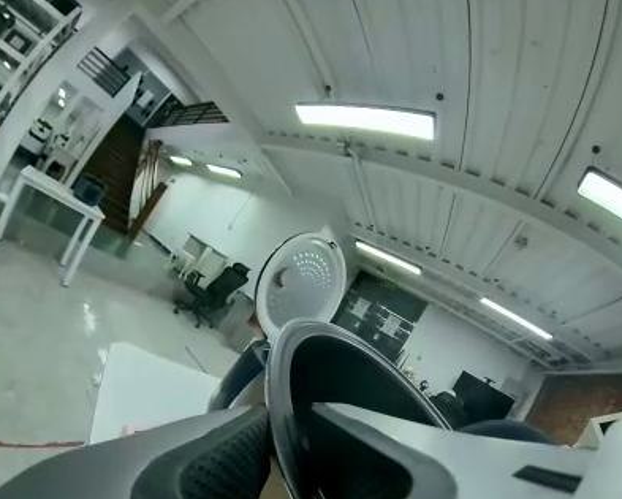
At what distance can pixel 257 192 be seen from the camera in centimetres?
469.9

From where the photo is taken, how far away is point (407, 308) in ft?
15.410

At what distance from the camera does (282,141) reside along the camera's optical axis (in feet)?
10.526

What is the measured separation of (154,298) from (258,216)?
7.806 feet

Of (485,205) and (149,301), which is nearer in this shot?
(485,205)

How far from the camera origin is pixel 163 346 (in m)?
1.870

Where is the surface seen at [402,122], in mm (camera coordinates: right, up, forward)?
(645, 898, 1583)

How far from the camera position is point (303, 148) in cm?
299.9

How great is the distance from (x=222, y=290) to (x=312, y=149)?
7.442 ft

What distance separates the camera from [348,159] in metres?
2.682

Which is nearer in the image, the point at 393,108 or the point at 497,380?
the point at 393,108

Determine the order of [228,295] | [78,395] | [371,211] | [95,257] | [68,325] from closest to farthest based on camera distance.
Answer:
[78,395] → [68,325] → [95,257] → [228,295] → [371,211]

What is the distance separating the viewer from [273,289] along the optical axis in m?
0.477

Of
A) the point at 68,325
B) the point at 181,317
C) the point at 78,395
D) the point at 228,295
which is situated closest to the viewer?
the point at 78,395

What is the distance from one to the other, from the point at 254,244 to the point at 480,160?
3458mm

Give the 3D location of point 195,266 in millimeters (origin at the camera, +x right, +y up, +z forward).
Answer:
(-1994, -264, 3838)

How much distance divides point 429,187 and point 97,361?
11.235 feet

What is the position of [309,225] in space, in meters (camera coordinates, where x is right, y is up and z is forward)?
(-0.024, 0.400, 4.009)

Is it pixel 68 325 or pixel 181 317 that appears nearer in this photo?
pixel 68 325

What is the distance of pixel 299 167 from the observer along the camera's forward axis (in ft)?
12.450

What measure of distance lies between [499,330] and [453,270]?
1.850 m

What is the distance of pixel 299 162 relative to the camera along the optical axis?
3684 mm

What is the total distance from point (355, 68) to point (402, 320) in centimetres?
432.8
